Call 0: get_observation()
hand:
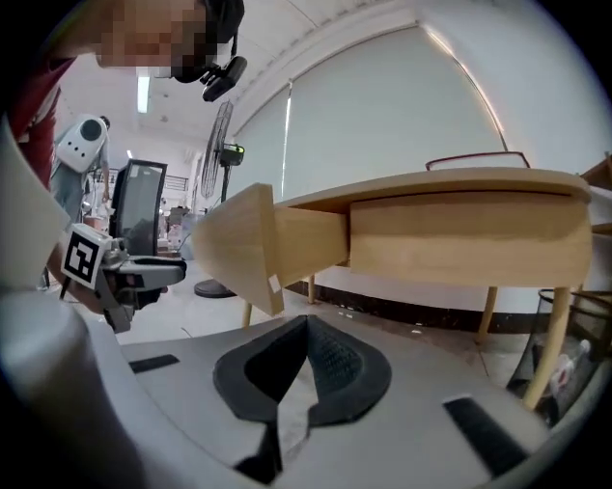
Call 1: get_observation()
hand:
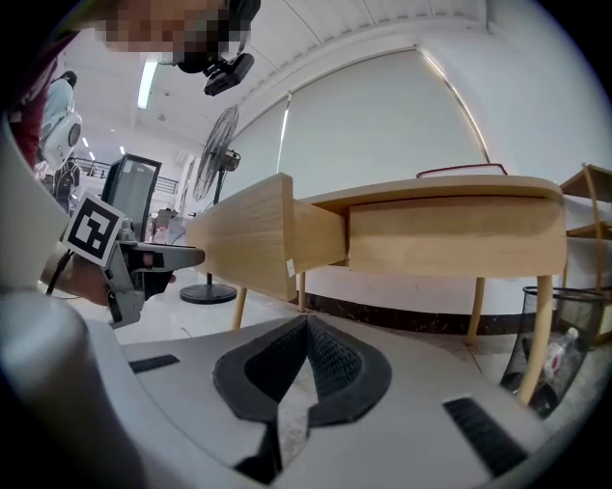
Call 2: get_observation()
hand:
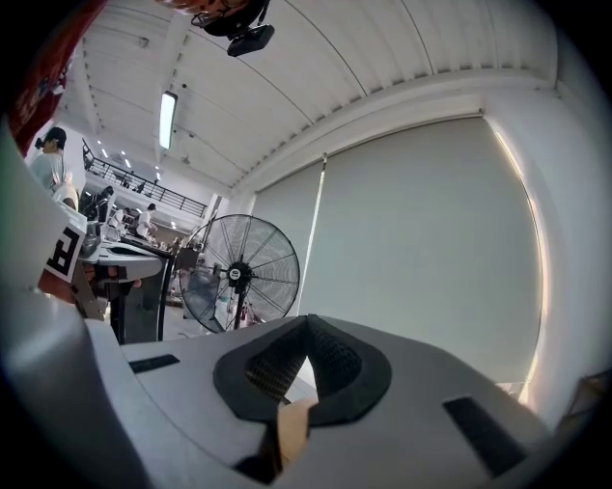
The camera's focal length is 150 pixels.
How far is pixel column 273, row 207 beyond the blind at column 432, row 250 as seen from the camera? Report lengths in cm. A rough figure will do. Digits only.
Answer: 145
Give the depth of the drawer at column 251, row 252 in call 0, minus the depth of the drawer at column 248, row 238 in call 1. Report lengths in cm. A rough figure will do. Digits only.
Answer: -2
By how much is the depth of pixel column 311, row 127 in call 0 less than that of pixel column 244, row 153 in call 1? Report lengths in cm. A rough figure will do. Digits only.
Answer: 87
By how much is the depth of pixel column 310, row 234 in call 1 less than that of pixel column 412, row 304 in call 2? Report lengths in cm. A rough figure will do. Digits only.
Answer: 54
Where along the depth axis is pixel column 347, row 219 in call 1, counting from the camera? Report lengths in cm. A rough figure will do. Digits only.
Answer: 27
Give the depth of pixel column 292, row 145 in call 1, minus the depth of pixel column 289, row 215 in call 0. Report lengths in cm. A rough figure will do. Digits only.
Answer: 121
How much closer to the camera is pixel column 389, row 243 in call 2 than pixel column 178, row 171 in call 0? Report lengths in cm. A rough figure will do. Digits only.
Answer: 474
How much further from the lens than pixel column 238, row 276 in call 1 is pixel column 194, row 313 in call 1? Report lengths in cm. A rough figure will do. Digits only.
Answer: 44
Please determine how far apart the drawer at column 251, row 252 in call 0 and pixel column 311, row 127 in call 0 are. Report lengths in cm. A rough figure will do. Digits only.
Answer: 149
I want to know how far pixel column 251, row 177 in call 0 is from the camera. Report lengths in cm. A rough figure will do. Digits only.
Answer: 185
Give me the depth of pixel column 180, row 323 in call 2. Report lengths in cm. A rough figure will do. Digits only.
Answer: 166
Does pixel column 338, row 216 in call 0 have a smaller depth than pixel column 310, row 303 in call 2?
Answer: Yes.
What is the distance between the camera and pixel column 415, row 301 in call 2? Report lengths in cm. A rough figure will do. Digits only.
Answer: 70
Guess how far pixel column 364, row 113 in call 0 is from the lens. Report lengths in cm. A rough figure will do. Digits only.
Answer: 82
